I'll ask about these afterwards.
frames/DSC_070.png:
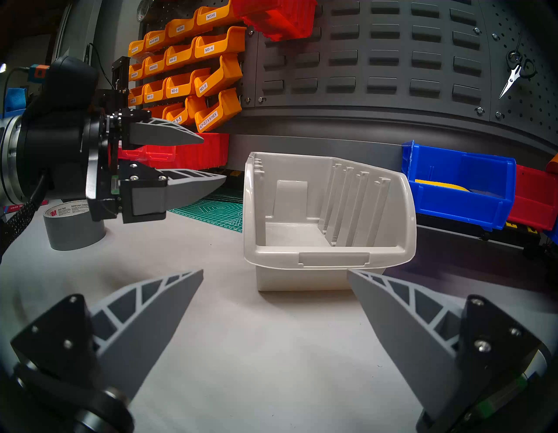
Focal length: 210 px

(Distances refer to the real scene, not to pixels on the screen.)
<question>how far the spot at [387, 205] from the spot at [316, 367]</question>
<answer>0.155 m</answer>
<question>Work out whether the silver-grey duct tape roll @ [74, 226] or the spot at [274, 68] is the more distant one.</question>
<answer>The spot at [274, 68]</answer>
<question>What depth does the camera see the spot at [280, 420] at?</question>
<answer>0.102 m</answer>
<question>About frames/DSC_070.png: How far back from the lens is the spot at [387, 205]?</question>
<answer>0.201 m</answer>
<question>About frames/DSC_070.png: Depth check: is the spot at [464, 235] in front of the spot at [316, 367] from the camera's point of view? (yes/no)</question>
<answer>No</answer>
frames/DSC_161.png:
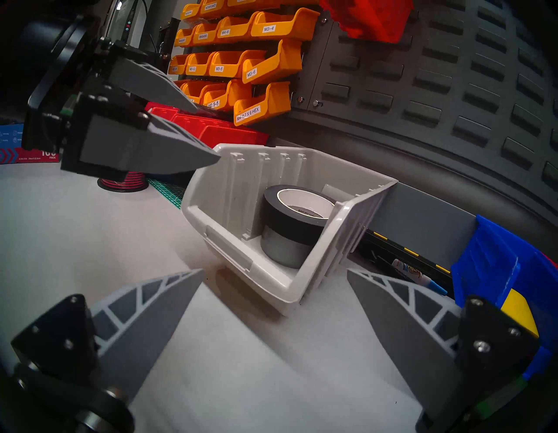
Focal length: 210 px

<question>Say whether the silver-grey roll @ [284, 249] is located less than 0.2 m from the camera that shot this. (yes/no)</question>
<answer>No</answer>
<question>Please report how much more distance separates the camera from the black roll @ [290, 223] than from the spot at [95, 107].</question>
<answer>0.151 m</answer>
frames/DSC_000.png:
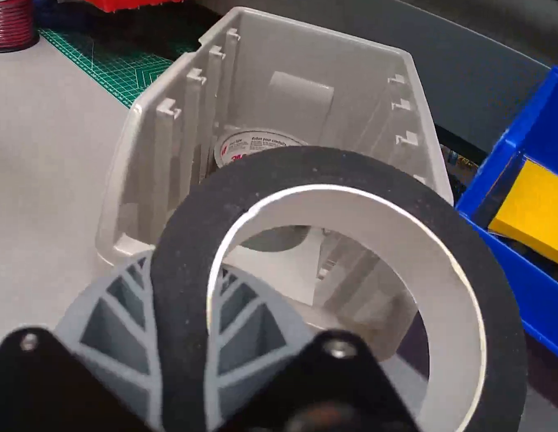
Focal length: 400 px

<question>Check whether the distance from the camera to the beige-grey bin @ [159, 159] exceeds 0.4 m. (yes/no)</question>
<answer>No</answer>
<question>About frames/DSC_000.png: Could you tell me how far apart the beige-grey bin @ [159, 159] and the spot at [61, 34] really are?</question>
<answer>0.420 m</answer>
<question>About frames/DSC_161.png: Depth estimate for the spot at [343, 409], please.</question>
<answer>0.145 m</answer>
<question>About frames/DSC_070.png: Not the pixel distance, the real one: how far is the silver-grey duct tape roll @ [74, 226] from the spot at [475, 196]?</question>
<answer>0.463 m</answer>
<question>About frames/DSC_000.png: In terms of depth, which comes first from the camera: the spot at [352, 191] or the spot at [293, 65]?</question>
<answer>The spot at [352, 191]</answer>
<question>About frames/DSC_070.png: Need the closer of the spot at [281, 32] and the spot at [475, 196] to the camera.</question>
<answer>The spot at [475, 196]</answer>
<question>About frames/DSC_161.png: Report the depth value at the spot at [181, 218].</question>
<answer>0.344 m</answer>
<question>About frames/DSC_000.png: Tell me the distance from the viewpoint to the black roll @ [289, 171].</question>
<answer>0.130 m</answer>
